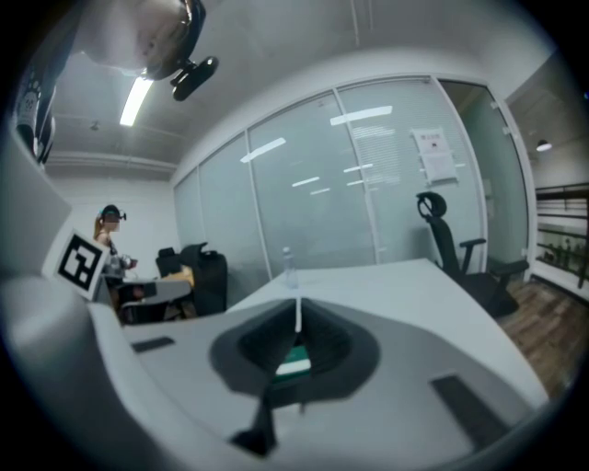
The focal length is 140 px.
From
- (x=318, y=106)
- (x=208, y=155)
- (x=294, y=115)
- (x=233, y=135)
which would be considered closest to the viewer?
(x=318, y=106)

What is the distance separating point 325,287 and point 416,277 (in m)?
0.452

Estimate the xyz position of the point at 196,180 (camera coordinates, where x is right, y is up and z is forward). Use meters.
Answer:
(-1.717, 0.862, 1.952)

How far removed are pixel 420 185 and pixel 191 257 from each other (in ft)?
5.483

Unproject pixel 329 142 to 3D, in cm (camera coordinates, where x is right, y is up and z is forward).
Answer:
(28.3, 79.7, 108.9)

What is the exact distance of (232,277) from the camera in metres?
1.767

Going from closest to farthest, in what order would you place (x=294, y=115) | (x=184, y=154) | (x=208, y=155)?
(x=294, y=115), (x=208, y=155), (x=184, y=154)

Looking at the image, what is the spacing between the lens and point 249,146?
1441 mm

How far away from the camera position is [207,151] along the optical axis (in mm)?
1801

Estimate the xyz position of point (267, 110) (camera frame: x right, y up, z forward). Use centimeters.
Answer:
(-36.6, 143.8, 131.4)

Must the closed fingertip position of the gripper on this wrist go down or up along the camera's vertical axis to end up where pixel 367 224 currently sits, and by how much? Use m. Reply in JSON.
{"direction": "up", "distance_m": 0.108}

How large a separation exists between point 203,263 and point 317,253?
916 millimetres

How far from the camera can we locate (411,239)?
916 mm

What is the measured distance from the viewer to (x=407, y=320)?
310 millimetres

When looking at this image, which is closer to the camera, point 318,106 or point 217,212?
point 318,106

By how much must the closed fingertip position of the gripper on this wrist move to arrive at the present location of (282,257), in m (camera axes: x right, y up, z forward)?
(-0.148, -0.208, 1.292)

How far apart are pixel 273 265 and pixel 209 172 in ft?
5.544

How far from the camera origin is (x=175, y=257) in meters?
2.263

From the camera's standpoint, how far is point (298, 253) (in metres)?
1.323

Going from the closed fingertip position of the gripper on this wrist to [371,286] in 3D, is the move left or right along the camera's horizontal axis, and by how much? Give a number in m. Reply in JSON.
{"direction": "right", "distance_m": 0.346}

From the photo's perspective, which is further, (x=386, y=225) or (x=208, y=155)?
(x=208, y=155)

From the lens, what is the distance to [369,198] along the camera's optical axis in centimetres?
101.6

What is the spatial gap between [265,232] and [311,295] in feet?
3.201

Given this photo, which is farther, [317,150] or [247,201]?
[247,201]

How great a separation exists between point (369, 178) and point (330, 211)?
415mm

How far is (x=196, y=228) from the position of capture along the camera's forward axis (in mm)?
2043

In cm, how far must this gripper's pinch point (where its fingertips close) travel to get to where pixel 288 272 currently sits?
64.6
